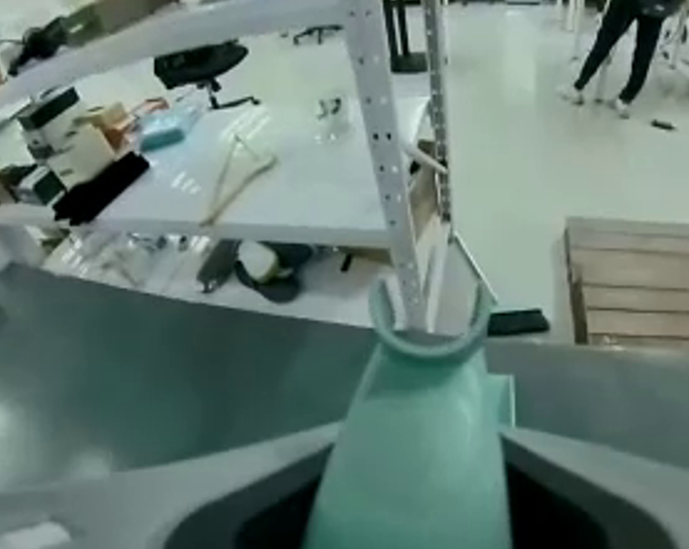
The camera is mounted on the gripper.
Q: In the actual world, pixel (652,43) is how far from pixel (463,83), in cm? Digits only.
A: 135
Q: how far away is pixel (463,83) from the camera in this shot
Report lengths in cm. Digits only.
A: 246
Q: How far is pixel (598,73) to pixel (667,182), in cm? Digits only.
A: 116
